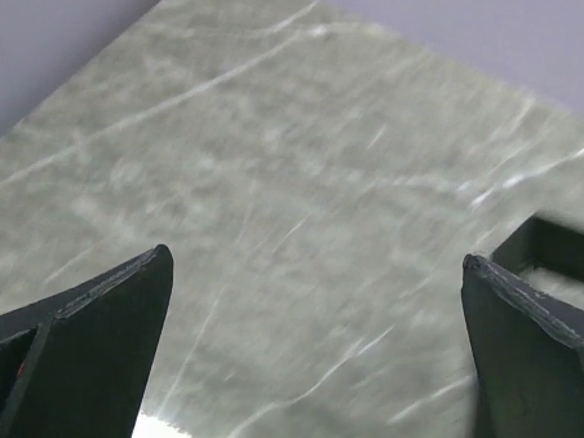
**Question:** Less than 70 centimetres between the lens and the spot at <567, 237>? Return JSON.
**Answer:** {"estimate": true}

**Question:** Work out how far the spot at <297, 22> is from the camera's viewpoint. Give it in centimeters. Return JSON.
**Answer:** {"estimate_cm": 46.7}

**Question:** The spot at <534, 339> further away than the spot at <277, 257>? Return JSON.
**Answer:** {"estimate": false}

**Question:** Estimate the camera's range to the spot at <27, 290>. Give it in centimeters. Return JSON.
**Answer:** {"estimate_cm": 30.3}

**Question:** how far past the spot at <26, 408> is the spot at <507, 401>, depth-wise
Give it in centimeters. Return JSON.
**Answer:** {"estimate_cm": 2.7}

**Question:** Distance of the spot at <26, 408> relative to the spot at <297, 22> (centimeters)? Return JSON.
**Answer:** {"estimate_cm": 44.1}

